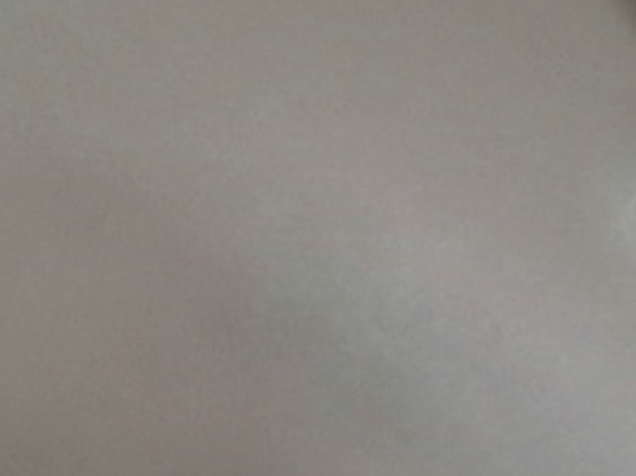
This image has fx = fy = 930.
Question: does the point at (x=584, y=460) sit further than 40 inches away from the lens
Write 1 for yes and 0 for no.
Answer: 0

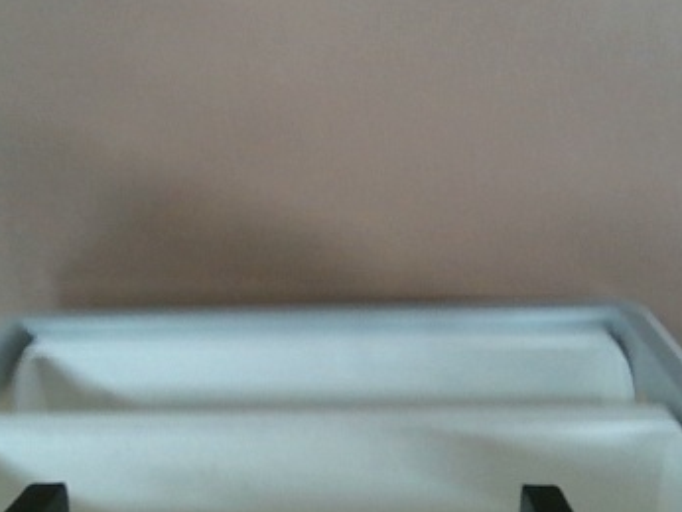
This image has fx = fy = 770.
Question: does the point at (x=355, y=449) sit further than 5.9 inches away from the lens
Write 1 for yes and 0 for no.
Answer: 1

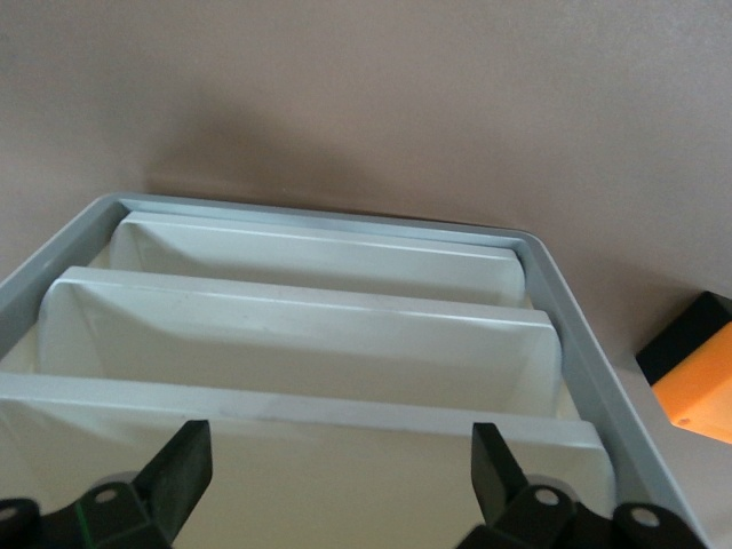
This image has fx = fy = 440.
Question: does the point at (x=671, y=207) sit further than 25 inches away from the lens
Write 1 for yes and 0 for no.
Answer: 0

